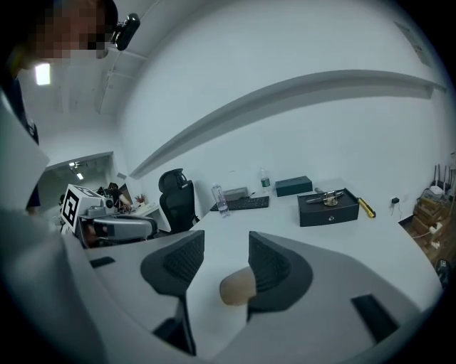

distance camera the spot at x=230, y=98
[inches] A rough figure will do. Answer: Roughly 25 inches.
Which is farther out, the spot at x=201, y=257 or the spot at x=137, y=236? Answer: The spot at x=137, y=236.
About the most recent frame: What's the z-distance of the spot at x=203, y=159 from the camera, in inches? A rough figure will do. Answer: Roughly 42 inches.
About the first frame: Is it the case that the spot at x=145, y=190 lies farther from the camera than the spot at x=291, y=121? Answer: Yes.
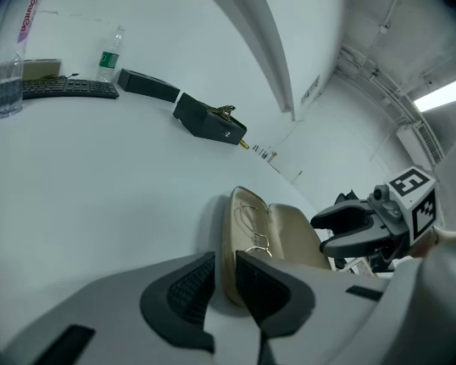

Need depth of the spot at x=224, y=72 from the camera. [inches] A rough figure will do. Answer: Roughly 29 inches.
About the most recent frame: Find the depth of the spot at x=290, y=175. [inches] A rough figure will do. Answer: Roughly 107 inches.
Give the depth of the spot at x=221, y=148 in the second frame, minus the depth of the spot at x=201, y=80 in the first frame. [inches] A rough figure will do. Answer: -12 inches.
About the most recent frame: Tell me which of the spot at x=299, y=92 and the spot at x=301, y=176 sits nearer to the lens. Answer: The spot at x=299, y=92.
